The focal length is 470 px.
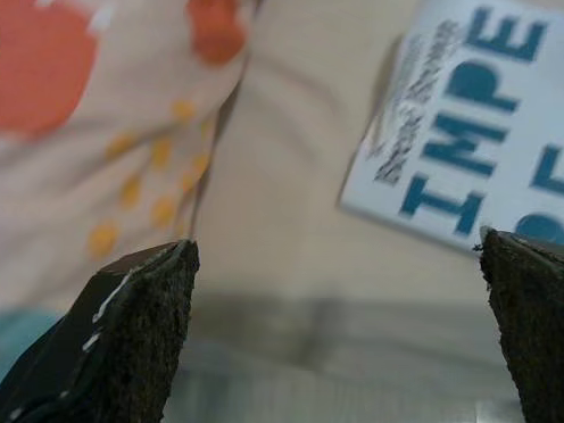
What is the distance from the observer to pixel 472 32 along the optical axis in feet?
0.845

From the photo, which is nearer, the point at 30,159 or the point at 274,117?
the point at 30,159

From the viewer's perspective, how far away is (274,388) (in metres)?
0.630

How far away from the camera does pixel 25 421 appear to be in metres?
0.056

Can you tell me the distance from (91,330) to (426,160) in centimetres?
22.2

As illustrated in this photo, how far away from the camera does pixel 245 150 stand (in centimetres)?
30.3

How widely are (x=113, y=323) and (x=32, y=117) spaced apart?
0.149 meters

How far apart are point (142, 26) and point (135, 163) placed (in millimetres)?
62

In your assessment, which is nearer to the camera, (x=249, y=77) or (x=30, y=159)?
(x=30, y=159)

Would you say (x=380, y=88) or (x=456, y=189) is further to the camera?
(x=380, y=88)

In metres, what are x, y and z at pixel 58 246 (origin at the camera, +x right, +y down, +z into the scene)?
(-0.089, 0.014, 0.189)

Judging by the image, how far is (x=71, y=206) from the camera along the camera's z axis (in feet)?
0.628

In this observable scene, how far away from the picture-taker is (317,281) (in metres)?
0.263

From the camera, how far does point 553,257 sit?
80mm

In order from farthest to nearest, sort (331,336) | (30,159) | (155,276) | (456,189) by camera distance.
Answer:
(331,336)
(456,189)
(30,159)
(155,276)

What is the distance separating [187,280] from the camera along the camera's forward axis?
104 millimetres

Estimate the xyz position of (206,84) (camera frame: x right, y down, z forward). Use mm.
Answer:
(-40, -68, 249)

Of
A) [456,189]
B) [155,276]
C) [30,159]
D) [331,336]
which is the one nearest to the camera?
[155,276]

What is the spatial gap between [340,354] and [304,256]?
8.7 centimetres

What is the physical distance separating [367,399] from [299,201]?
16.41 inches

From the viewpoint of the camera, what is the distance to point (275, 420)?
60.9 centimetres

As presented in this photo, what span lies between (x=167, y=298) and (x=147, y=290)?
1.2cm

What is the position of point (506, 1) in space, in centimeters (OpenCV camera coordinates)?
(12.6, -11.8, 25.5)
